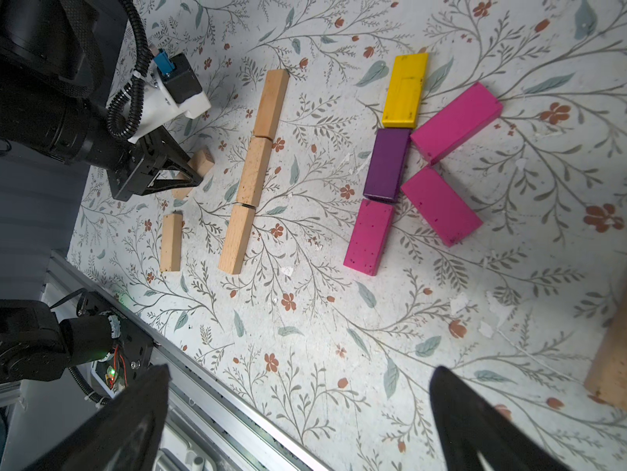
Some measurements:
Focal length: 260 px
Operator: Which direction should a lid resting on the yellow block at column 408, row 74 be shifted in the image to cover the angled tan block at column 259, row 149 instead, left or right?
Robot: left
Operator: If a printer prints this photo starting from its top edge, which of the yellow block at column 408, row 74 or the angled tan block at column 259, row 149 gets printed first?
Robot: the yellow block
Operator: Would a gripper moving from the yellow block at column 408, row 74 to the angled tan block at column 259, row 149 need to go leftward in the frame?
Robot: yes
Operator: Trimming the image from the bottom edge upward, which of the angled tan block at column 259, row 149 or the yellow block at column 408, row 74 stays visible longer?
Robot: the yellow block
